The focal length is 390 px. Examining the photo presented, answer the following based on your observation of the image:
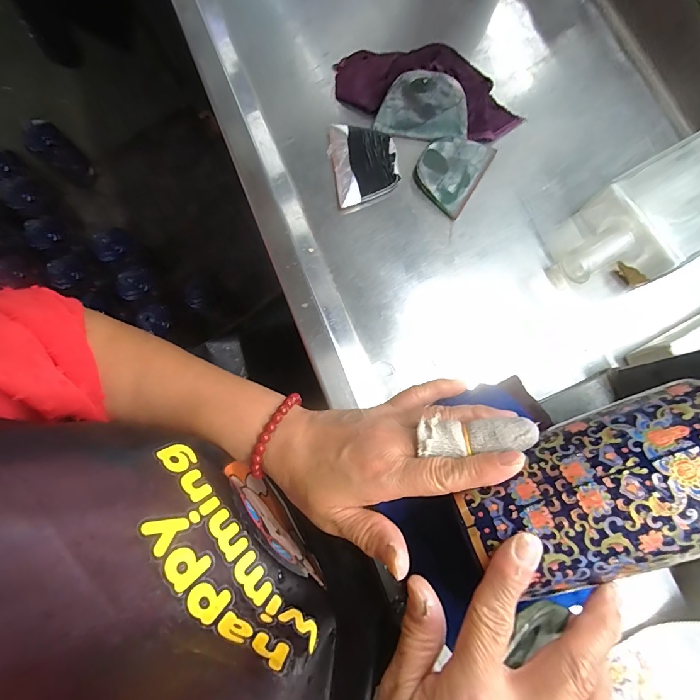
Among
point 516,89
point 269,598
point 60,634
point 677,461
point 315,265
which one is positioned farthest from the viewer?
point 516,89

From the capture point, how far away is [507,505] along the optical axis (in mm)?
208

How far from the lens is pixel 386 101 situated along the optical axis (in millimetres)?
367

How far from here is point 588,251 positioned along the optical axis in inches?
12.68

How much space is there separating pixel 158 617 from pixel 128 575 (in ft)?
0.072

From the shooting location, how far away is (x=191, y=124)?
1010mm

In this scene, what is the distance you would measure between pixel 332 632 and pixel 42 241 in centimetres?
97.7

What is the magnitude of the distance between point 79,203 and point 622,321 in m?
1.218

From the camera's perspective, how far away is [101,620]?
0.148 metres

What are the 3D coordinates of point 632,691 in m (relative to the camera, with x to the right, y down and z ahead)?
(0.204, 0.246, 0.280)

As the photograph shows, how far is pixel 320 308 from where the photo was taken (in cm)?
33.6

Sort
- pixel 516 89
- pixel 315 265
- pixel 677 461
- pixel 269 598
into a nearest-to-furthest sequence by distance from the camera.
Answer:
pixel 677 461 < pixel 269 598 < pixel 315 265 < pixel 516 89

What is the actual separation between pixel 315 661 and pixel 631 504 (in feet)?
0.620

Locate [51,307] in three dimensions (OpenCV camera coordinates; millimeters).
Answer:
(-215, -31, 281)

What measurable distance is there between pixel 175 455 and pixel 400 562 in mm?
138

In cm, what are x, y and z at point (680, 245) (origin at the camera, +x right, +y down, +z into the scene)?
(26.7, -8.4, 31.3)

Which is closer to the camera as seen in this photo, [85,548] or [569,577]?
[85,548]

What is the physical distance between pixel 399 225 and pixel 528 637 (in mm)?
311

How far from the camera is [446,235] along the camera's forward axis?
0.359 meters

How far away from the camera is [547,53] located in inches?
16.10

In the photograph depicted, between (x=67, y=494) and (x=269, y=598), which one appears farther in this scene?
(x=269, y=598)

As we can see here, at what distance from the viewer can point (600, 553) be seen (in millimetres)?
192
